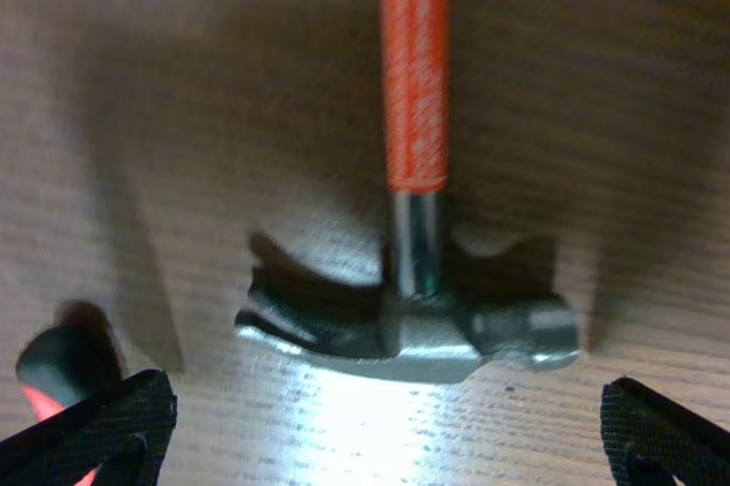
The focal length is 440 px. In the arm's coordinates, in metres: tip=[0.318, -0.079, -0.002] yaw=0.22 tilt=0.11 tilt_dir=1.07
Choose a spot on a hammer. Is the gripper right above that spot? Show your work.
Hammer: at (433, 338)
Spot straight below the gripper: (382, 369)
Gap right in the image ≈ 0.008 m
Gap up in the image ≈ 0.019 m
Image right, in the arm's axes = (cos(yaw), sin(yaw)) = (cos(0.22), sin(0.22)) = (0.976, 0.218)
Image up, in the arm's axes = (-sin(yaw), cos(yaw)) = (-0.218, 0.976)
Move = gap right × image right + gap up × image up = 0.008 × (0.976, 0.218) + 0.019 × (-0.218, 0.976) = (0.004, 0.020) m
Target = tip + move = (0.318, -0.079) + (0.004, 0.020) = (0.322, -0.059) m
Length of the move = √(0.004² + 0.020²) = 0.02040 m
Lined up (within 0.02 m)? 0.02040 ≥ 0.02, so no
